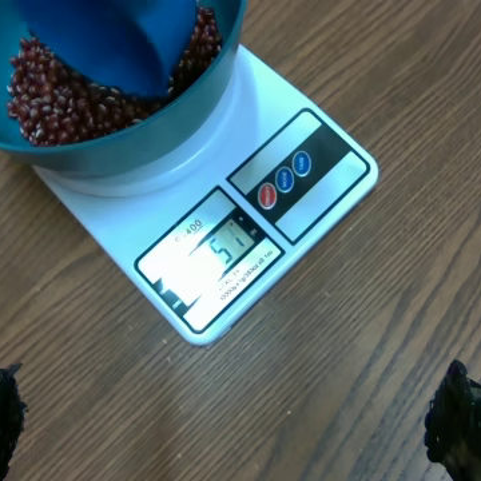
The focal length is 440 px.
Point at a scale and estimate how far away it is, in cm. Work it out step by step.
Position in the image: (203, 221)
Edge pixels: (116, 262), (302, 93)
Size in pixels = √((302 − 116)² + (262 − 93)²) = 251 px
True size ≈ 15.1 cm
Distance from the camera = focal length × true size ÷ size in pixels = 440 × 15.1 ÷ 251 = 26.5 cm
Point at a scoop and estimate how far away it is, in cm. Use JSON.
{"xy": [118, 39], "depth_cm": 19.5}
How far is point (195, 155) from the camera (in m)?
0.246
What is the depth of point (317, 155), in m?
0.257
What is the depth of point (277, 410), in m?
0.235
